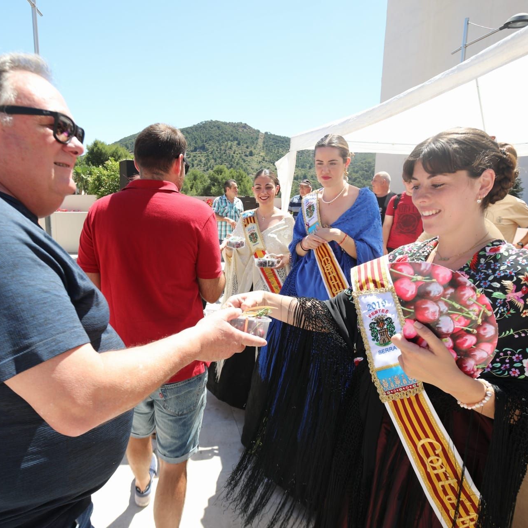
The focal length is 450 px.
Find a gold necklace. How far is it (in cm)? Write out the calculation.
Pixel: (464, 251)
Endpoints: (436, 259), (490, 236)
Size in the image = sqrt((490 - 436)^2 + (259 - 236)^2) = 59 px
Physical size ≈ 12.5 cm
Distance = focal length * physical size / size in the image = 450 * 12.5 / 59 = 95.3 cm
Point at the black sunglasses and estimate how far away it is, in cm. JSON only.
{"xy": [59, 121], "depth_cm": 70.6}
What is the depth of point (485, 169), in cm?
93.7
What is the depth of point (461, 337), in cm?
79.6
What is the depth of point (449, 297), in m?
0.790
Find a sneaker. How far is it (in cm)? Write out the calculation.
Pixel: (146, 494)
Endpoints: (138, 506), (155, 453)
Size in the image = sqrt((155 - 138)^2 + (506 - 453)^2) = 56 px
Physical size ≈ 18.1 cm
Distance = focal length * physical size / size in the image = 450 * 18.1 / 56 = 145.4 cm
